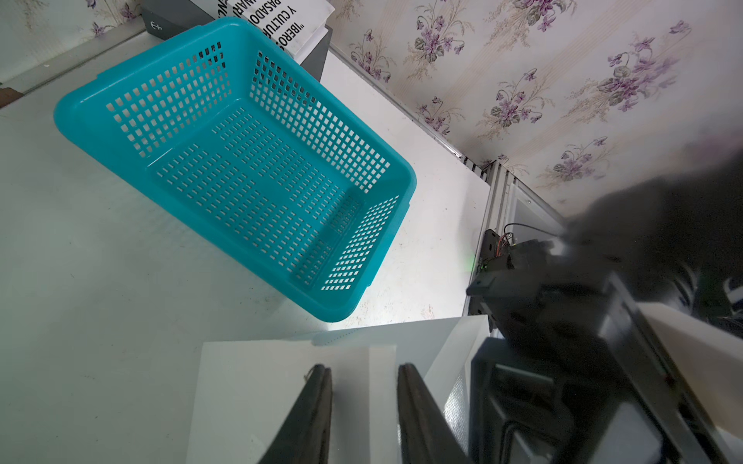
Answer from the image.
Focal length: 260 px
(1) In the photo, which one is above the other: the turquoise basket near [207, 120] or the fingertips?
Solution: the turquoise basket near [207, 120]
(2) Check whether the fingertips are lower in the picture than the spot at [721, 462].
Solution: no
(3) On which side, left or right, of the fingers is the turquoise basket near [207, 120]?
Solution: left
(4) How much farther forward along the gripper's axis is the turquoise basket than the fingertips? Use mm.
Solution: 370
